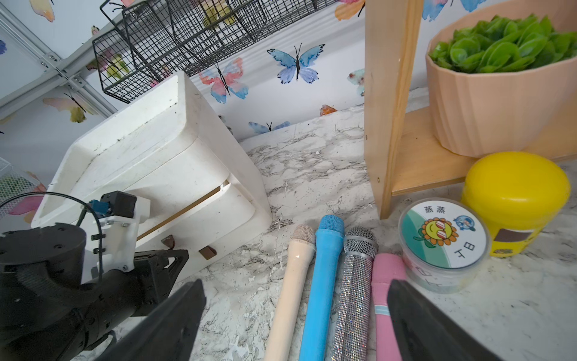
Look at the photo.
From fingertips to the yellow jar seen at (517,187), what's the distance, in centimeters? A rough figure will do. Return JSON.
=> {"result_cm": 25}
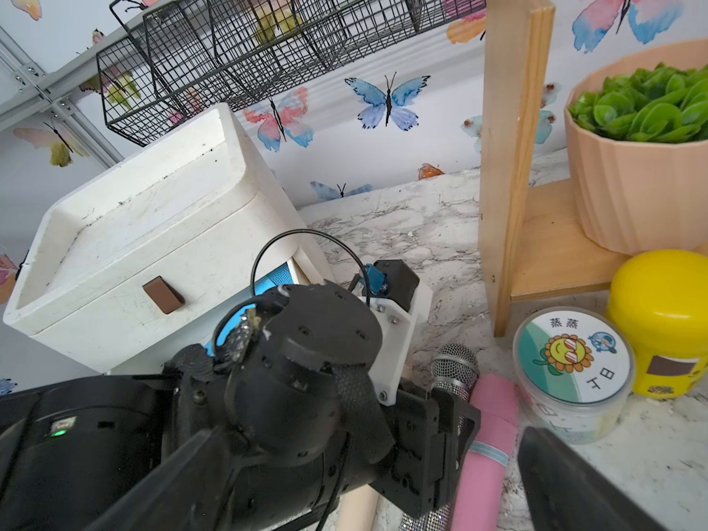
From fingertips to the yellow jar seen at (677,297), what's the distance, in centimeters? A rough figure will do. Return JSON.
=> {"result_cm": 26}
